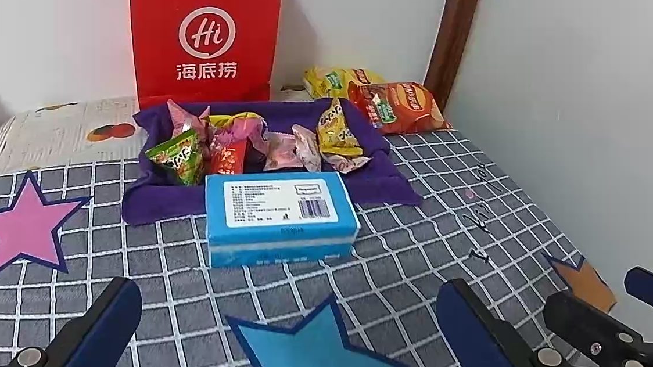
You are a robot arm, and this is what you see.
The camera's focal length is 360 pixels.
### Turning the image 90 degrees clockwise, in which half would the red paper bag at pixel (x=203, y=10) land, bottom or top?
Top

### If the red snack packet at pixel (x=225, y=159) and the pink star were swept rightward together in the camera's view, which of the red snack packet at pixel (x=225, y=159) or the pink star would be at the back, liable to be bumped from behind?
The pink star

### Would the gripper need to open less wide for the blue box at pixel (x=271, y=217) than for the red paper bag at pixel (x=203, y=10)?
Yes

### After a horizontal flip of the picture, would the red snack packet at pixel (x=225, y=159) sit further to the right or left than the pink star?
Left

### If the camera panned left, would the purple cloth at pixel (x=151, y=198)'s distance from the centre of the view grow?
No

